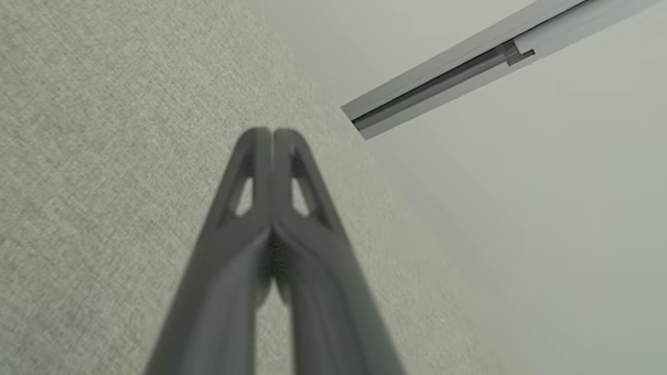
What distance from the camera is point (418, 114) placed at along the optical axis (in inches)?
30.76

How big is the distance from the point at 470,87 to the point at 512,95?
57mm

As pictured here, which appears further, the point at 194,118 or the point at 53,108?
the point at 194,118

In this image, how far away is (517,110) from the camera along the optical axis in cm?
76.0

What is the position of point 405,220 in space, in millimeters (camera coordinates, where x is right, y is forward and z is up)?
(56, 448, -25)

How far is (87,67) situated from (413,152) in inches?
25.86

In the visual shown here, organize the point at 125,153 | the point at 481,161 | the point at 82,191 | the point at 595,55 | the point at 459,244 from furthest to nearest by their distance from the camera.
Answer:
the point at 459,244
the point at 481,161
the point at 595,55
the point at 125,153
the point at 82,191

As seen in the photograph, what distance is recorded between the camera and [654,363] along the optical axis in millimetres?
1010

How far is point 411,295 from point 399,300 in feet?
0.084

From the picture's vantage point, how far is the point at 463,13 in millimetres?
677

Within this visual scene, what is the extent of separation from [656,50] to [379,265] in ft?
1.802

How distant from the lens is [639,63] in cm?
69.9

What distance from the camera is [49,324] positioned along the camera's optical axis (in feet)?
0.513

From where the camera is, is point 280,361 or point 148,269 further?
point 280,361

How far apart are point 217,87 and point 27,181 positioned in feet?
0.433

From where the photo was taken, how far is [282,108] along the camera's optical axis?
0.337 m

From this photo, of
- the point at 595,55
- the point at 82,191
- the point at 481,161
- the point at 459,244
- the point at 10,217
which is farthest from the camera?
the point at 459,244

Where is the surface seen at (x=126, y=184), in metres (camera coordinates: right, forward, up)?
(-0.079, 0.199, 0.001)

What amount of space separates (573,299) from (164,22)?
0.877m

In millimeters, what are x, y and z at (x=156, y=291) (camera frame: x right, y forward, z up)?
(-63, 193, -37)

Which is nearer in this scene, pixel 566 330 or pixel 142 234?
pixel 142 234

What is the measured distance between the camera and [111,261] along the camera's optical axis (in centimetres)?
18.2

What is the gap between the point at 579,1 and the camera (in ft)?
2.159
